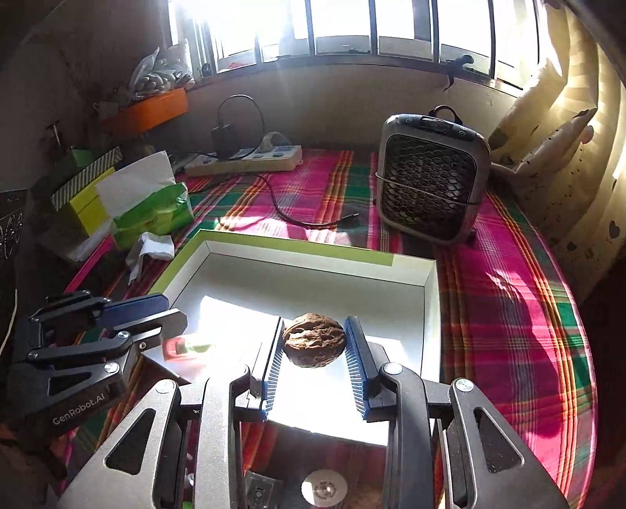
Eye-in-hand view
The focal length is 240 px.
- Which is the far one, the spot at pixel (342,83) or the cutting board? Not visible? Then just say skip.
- skip
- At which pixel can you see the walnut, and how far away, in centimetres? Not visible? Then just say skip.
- (314,339), 10.2 centimeters
